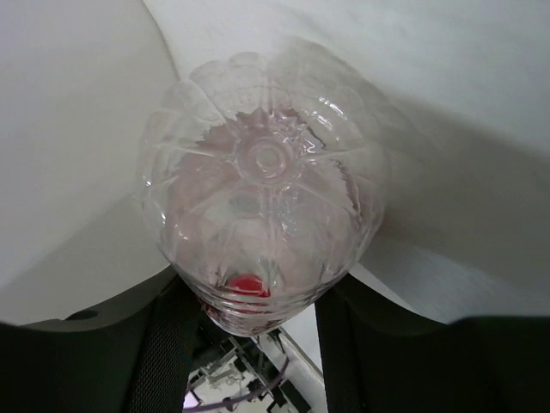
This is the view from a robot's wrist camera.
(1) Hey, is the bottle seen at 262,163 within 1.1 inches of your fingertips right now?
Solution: no
